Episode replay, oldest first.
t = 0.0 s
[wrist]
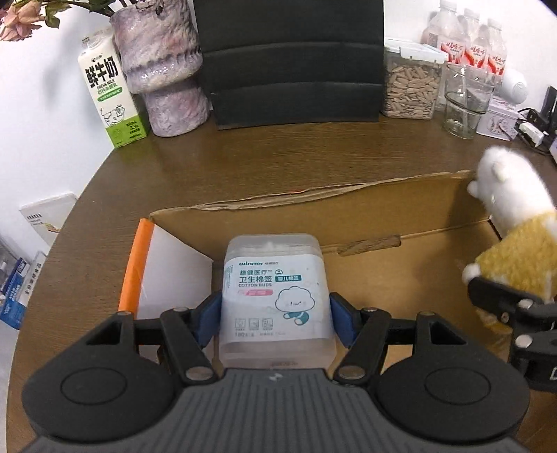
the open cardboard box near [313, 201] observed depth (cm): 17.3
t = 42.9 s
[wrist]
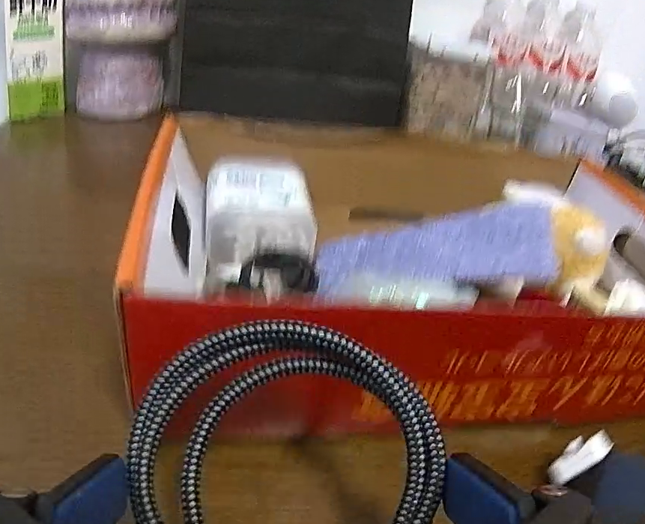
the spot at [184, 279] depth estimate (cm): 25.1
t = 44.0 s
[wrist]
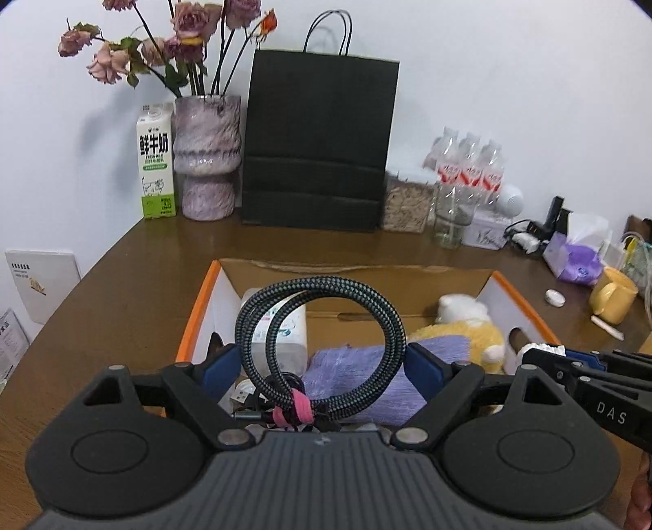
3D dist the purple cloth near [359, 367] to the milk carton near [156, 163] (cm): 52.1
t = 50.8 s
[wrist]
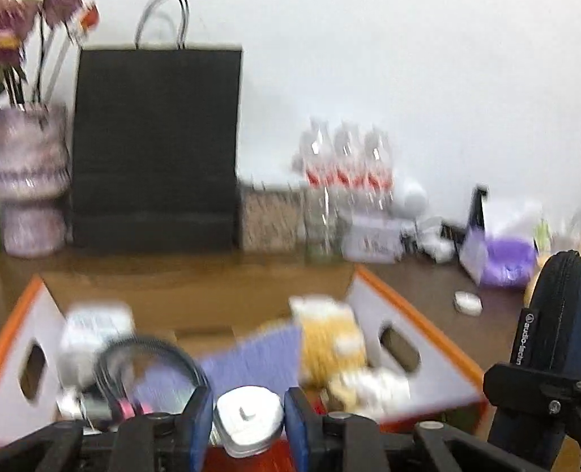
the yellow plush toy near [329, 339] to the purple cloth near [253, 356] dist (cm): 6.4
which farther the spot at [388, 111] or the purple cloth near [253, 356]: spot at [388, 111]
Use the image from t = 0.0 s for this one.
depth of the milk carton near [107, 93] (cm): 32.7
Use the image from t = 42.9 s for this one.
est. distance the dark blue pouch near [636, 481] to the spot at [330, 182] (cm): 28.7
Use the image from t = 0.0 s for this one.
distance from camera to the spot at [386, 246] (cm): 20.8
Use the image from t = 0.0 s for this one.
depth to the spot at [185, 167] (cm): 32.5
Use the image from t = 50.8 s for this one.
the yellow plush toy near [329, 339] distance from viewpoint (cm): 32.8
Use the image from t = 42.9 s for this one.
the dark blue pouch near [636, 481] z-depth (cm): 18.4
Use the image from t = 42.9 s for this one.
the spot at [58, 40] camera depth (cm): 57.7
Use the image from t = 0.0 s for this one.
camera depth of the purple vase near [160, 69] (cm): 29.0
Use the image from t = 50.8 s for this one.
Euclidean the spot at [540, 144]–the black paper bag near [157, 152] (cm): 88.9
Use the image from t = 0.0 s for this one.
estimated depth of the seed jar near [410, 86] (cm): 31.3
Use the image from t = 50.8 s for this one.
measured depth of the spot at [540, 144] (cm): 91.4
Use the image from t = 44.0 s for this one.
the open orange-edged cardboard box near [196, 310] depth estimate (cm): 22.5
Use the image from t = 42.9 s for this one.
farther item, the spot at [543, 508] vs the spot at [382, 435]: spot at [382, 435]
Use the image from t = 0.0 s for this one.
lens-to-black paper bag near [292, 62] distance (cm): 29.9
